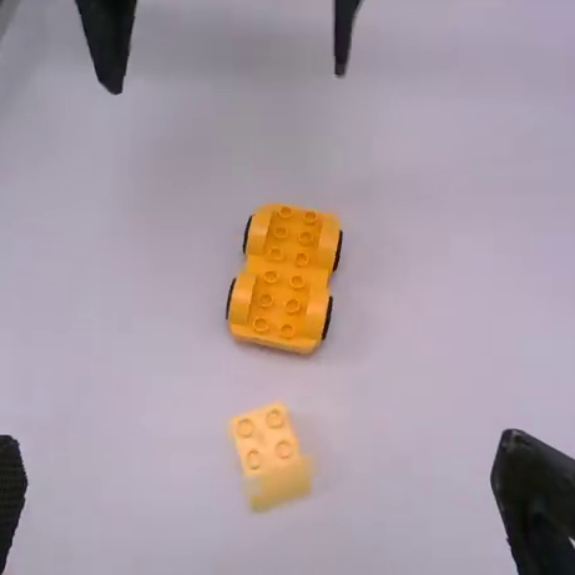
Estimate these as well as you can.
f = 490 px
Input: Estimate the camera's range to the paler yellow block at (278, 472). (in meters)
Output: 0.250 m
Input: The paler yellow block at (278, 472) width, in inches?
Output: 1.2 in
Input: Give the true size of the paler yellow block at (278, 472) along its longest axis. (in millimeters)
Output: 49 mm
